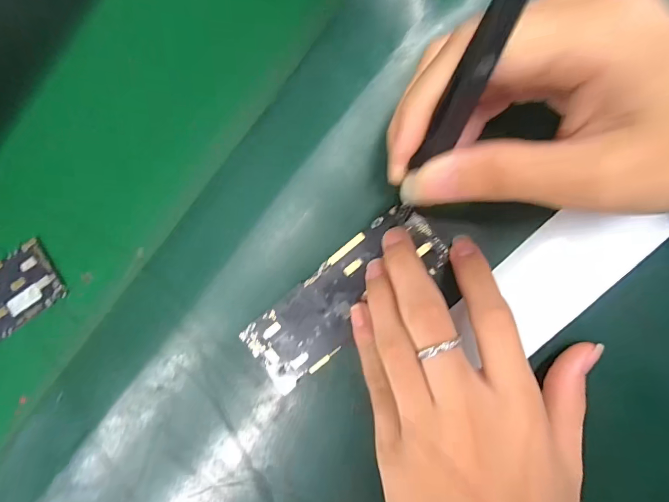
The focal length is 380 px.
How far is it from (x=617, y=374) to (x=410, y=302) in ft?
0.623

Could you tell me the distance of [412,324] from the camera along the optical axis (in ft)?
0.575

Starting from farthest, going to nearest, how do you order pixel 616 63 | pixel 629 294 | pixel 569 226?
1. pixel 629 294
2. pixel 569 226
3. pixel 616 63

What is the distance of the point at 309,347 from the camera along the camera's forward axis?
0.222 metres

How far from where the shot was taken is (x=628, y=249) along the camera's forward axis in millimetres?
200

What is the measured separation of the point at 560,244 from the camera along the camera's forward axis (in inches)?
8.10

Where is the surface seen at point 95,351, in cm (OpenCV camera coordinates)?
(-15.2, 6.4, 24.1)

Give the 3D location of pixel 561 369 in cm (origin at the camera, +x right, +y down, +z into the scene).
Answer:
(11.4, 6.0, 19.5)

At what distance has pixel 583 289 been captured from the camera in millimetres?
204

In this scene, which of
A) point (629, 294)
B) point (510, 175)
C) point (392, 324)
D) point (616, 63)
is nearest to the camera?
point (616, 63)

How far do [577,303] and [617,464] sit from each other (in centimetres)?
14.8

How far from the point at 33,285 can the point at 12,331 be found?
0.035 m

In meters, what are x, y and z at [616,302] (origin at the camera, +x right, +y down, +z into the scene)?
(0.177, 0.032, 0.243)

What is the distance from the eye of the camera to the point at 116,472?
24.5 cm

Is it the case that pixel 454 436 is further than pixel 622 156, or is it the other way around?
pixel 454 436

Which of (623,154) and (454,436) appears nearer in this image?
(623,154)

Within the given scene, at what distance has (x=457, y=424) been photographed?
163 millimetres

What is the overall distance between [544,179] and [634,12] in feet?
0.173

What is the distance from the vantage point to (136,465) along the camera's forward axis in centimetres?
24.9

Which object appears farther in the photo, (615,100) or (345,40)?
(345,40)

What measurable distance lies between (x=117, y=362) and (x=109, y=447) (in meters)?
0.054

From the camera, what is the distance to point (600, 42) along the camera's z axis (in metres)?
0.116
